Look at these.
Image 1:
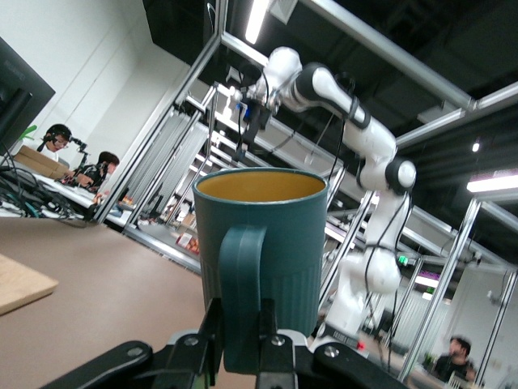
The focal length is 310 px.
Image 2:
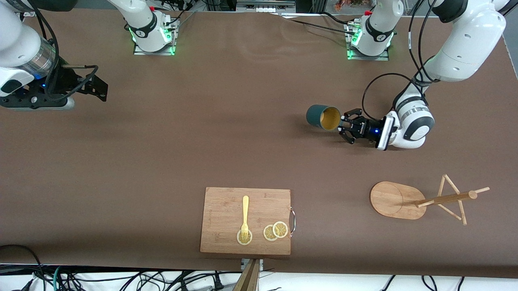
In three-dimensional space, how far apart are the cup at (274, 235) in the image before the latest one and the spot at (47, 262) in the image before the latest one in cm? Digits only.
71.3
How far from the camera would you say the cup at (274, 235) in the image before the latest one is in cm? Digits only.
14.3
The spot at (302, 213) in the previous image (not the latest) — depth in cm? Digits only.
14.5
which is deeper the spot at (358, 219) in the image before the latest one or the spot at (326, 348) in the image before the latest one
spot at (358, 219) in the image before the latest one
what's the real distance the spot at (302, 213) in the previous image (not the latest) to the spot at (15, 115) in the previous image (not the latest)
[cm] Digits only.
121.6
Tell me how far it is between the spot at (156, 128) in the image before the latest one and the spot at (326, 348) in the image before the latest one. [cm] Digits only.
163.3
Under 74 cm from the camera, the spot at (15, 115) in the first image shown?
no
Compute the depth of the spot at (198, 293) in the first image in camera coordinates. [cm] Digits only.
119.2
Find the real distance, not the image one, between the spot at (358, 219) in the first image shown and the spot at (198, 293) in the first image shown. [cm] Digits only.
96.2
